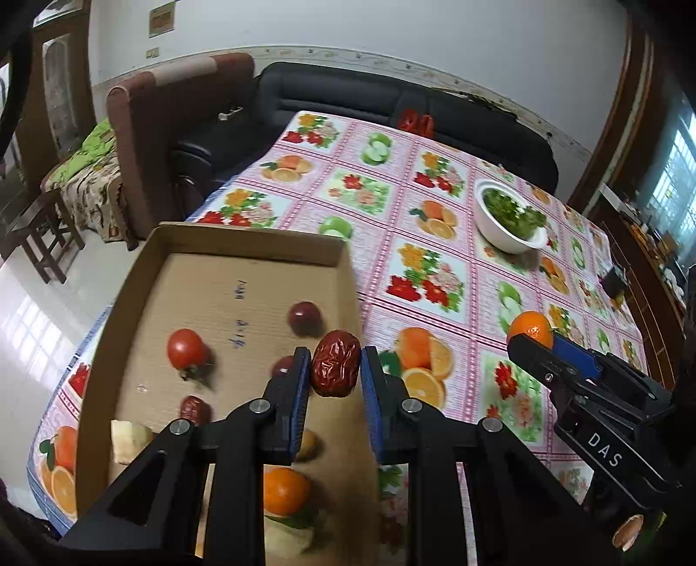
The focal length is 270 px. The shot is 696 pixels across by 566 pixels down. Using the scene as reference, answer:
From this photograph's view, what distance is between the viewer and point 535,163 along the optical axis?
1075 millimetres

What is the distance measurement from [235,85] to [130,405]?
66.13 inches

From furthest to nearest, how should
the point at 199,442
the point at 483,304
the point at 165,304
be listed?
the point at 483,304 > the point at 165,304 > the point at 199,442

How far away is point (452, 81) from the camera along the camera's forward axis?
1105 mm

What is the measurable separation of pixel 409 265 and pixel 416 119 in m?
1.112

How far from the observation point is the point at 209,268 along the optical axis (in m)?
0.253

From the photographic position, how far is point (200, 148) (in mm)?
972

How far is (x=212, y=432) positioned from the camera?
70 mm

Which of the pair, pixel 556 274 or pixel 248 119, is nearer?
pixel 556 274

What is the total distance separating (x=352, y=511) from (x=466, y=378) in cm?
16.0

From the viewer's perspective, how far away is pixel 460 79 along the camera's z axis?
1.077 metres

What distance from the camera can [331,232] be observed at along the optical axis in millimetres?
321

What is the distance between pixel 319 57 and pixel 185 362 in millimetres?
1752

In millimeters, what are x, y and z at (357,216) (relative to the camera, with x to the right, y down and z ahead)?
(30, -91, 345)

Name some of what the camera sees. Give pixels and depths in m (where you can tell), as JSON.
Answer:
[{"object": "dark plum", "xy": [305, 317], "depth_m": 0.216}, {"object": "brown armchair", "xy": [174, 109], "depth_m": 0.877}, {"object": "dark cup", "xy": [614, 277]}, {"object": "tomato", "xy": [186, 348], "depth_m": 0.169}, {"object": "wrinkled red date", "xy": [335, 368], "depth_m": 0.109}, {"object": "shallow cardboard box", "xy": [244, 244], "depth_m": 0.258}]

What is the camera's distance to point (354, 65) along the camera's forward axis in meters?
1.183

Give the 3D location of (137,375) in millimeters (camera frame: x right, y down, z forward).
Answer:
(-164, 75, 169)

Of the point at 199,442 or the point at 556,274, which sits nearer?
the point at 199,442
